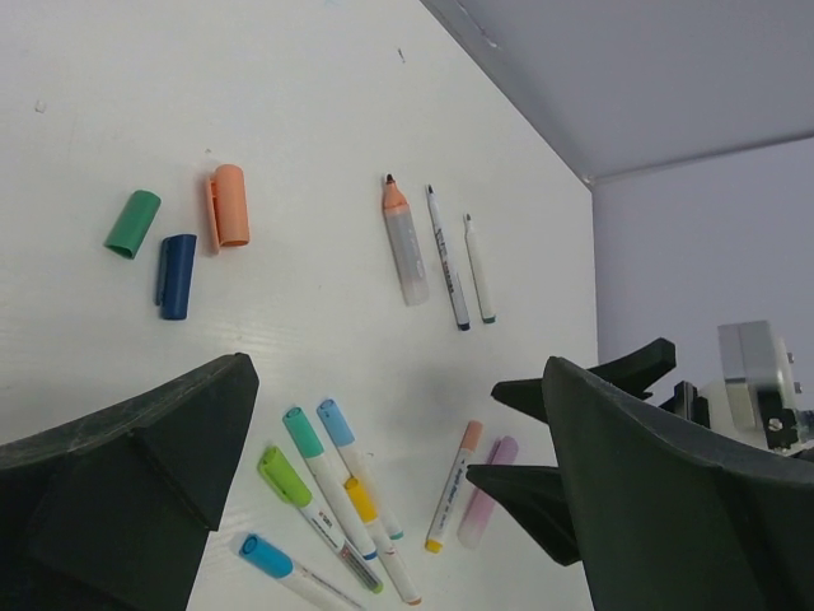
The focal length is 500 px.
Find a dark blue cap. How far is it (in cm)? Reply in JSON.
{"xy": [179, 247], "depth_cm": 23.5}
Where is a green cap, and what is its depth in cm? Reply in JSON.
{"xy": [129, 232], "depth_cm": 21.7}
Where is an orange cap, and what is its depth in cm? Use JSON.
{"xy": [224, 185], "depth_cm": 24.9}
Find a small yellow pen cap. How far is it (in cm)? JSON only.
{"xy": [360, 499], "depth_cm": 32.8}
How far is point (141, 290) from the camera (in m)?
0.228
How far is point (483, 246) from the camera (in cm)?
51.8
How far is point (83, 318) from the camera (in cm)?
20.7
